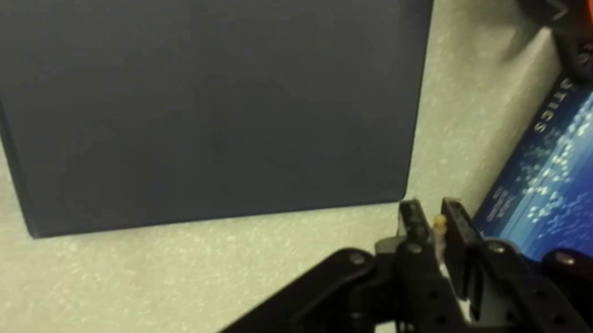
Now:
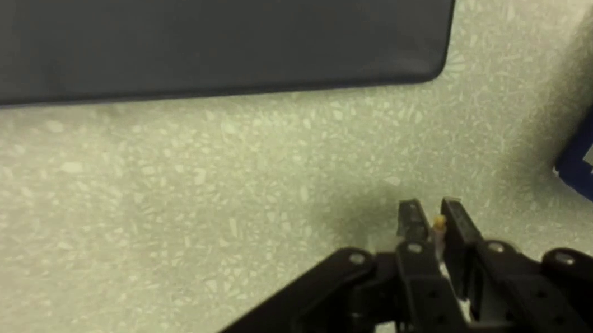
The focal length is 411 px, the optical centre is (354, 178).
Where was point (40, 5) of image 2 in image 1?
[244, 180]
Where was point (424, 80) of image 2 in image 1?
[394, 201]
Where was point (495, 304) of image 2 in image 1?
on the gripper
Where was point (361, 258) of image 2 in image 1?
on the gripper
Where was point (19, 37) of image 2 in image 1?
[233, 191]
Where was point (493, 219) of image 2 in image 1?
hidden
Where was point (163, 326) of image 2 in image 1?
hidden
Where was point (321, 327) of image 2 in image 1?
on the gripper
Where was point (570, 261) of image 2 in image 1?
on the gripper
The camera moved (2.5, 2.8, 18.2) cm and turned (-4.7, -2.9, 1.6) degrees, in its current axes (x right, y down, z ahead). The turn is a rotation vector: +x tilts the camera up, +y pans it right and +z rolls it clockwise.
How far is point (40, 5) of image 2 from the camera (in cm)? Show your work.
In image 1: (244, 180)
Lens distortion: small
With the camera's turn undone = (244, 180) rotated by (4.7, 2.9, -1.6) degrees = (265, 149)
Disparity in x = 265 - 40 = 225 px
Pixels from centre = 265 - 354 = -89 px
Depth = (focal length × move right - pixels from centre × move ahead) / disparity = (411 × 2.5 - (-89) × 18.2) / 225 = (1027.5 - (-1619.8)) / 225 = 2647.3 / 225 = 11.8 cm
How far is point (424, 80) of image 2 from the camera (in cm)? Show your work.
In image 1: (394, 201)
Lens distortion: small
With the camera's turn undone = (394, 201) rotated by (4.7, 2.9, -1.6) degrees = (415, 166)
Disparity in y = 166 - 80 = 86 px
Pixels from centre = 166 - 178 = -12 px
Depth = (focal length × move down - pixels from centre × move ahead) / disparity = (411 × 2.8 - (-12) × 18.2) / 86 = (1150.8 - (-218.4)) / 86 = 1369.2 / 86 = 15.9 cm
